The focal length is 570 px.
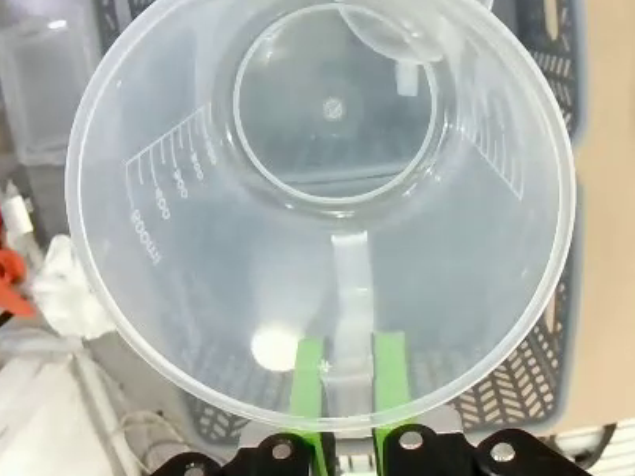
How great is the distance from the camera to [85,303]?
5.062ft

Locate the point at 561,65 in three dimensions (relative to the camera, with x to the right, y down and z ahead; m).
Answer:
(0.162, -0.113, 0.344)

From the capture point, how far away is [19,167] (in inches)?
57.55

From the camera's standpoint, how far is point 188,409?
447mm

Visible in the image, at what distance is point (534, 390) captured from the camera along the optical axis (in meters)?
0.448

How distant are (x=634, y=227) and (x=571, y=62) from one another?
9.06 inches

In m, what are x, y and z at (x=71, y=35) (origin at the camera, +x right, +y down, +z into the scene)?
(-0.632, -0.519, 1.319)

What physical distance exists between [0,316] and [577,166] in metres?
1.604

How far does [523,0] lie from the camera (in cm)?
39.8

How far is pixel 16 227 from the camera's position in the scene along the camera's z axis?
1403 millimetres

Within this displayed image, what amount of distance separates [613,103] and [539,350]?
0.221 m

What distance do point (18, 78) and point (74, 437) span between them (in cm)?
107.9

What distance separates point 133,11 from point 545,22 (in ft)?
0.962

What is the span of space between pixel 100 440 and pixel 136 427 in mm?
132

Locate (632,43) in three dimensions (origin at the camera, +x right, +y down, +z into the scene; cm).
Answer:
(26.9, -16.3, 41.7)

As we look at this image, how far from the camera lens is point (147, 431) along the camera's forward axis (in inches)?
69.97

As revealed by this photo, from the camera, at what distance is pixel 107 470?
174.0 centimetres

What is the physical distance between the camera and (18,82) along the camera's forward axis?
54.21 inches
